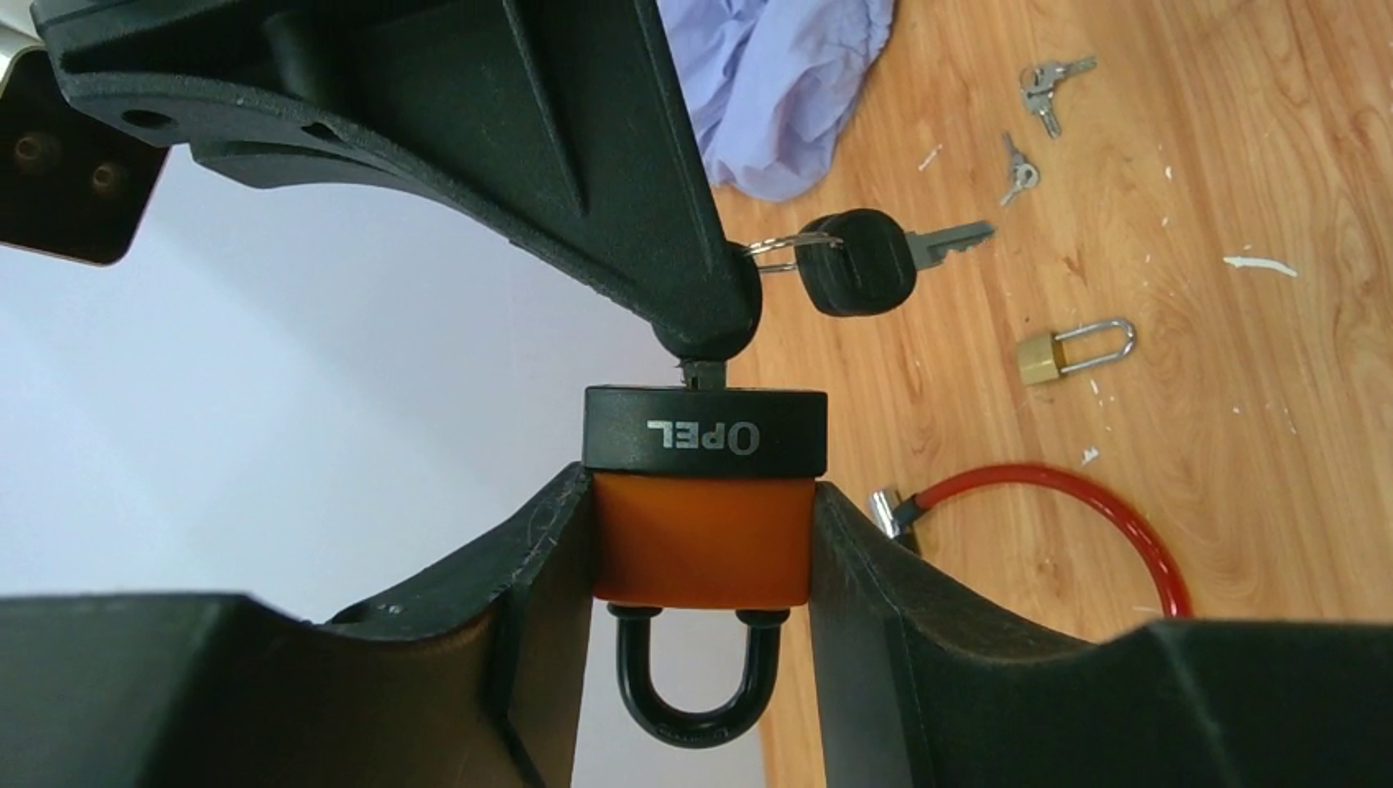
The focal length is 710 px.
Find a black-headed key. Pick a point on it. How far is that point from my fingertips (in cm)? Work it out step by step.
Where the fingertips would meet: at (705, 489), depth ≈ 14.9 cm
Black-headed key: at (858, 274), depth ≈ 14.5 cm
Forward = object depth − fingertip depth = 14.5 − 14.9 = -0.4 cm
Right of the fingertips ≈ 3.1 cm
Down from the fingertips ≈ -4.4 cm
Total distance = √(forward² + right² + down²) = √((-0.4)² + 3.1² + (-4.4)²) = 5.4 cm
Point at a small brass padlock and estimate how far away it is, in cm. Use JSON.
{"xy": [1042, 361], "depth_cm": 44.5}
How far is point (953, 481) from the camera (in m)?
0.516
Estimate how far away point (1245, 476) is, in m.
0.356
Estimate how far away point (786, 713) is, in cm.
74.4
